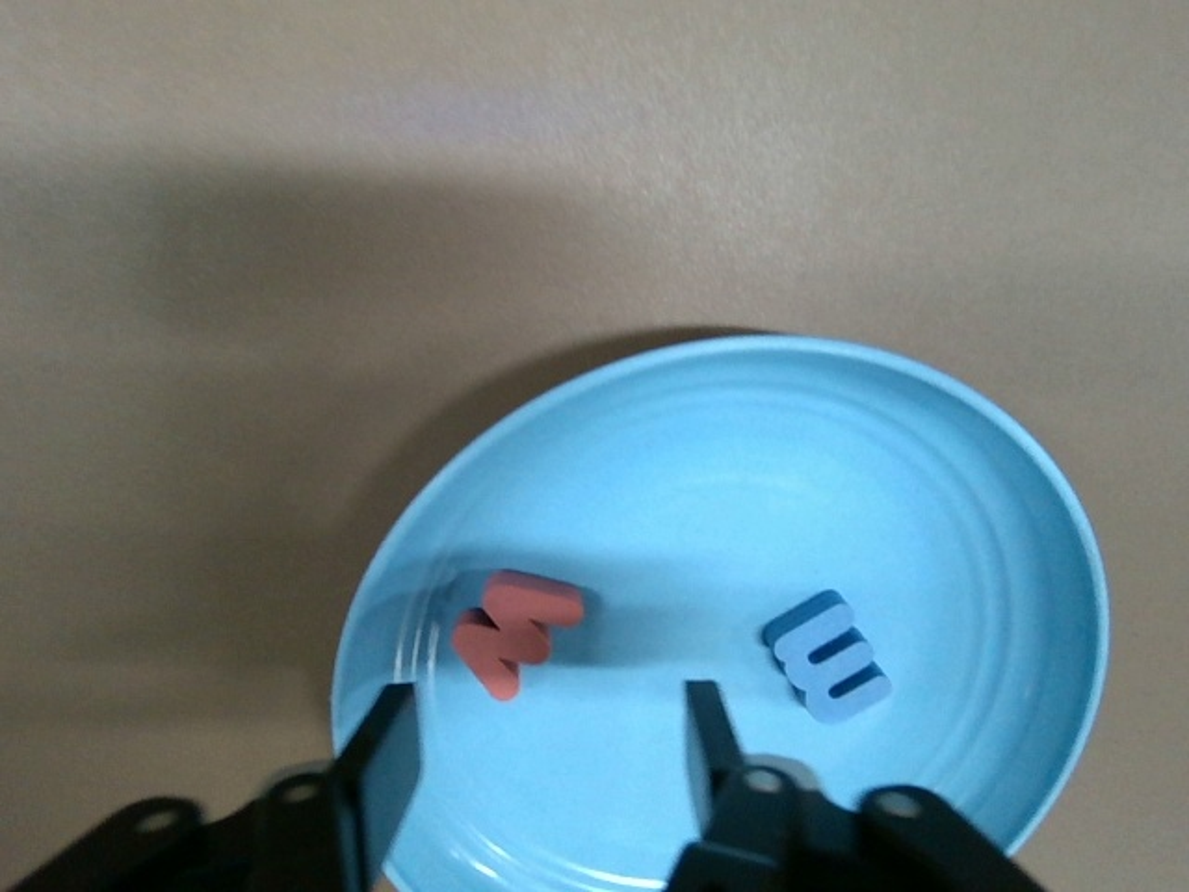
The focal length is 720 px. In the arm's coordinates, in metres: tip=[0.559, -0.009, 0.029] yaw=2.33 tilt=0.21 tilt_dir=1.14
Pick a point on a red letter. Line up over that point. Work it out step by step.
Red letter: pixel (517, 634)
Going straight down, the gripper lands at: (549, 660)
Offset right in the picture ≈ -0.008 m
Offset up in the picture ≈ 0.008 m
Picture right, in the arm's axes = (cos(yaw), sin(yaw)) = (cos(2.33), sin(2.33)) = (-0.688, 0.725)
Picture up, in the arm's axes = (-sin(yaw), cos(yaw)) = (-0.725, -0.688)
Move = offset right × picture right + offset up × picture up = -0.008 × (-0.688, 0.725) + 0.008 × (-0.725, -0.688) = (0.000, -0.011) m
New position = tip + move = (0.559, -0.009) + (0.000, -0.011) = (0.559, -0.020) m
Length of the move = √(0.000² + (-0.011)²) = 0.011 m
Lined up already (within 0.02 m)? 0.011 < 0.02, so yes
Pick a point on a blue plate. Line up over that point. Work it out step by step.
Blue plate: pixel (744, 484)
Going straight down, the gripper lands at: (549, 660)
Offset right in the picture ≈ 0.051 m
Offset up in the picture ≈ 0.043 m
Picture right, in the arm's axes = (cos(yaw), sin(yaw)) = (cos(2.33), sin(2.33)) = (-0.688, 0.725)
Picture up, in the arm's axes = (-sin(yaw), cos(yaw)) = (-0.725, -0.688)
Move = offset right × picture right + offset up × picture up = 0.051 × (-0.688, 0.725) + 0.043 × (-0.725, -0.688) = (-0.066, 0.007) m
New position = tip + move = (0.559, -0.009) + (-0.066, 0.007) = (0.493, -0.002) m
Length of the move = √((-0.066)² + 0.007²) = 0.066 m
Lined up already (within 0.02 m)? 0.066 ≥ 0.02, so no
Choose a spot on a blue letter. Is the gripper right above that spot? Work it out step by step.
Blue letter: pixel (827, 658)
Going straight down, the gripper lands at: (549, 660)
Offset right in the picture ≈ 0.074 m
Offset up in the picture ≈ -0.007 m
Picture right, in the arm's axes = (cos(yaw), sin(yaw)) = (cos(2.33), sin(2.33)) = (-0.688, 0.725)
Picture up, in the arm's axes = (-sin(yaw), cos(yaw)) = (-0.725, -0.688)
Move = offset right × picture right + offset up × picture up = 0.074 × (-0.688, 0.725) + (-0.007) × (-0.725, -0.688) = (-0.046, 0.058) m
New position = tip + move = (0.559, -0.009) + (-0.046, 0.058) = (0.513, 0.049) m
Length of the move = √((-0.046)² + 0.058²) = 0.074 m
Lined up (within 0.02 m)? 0.074 ≥ 0.02, so no
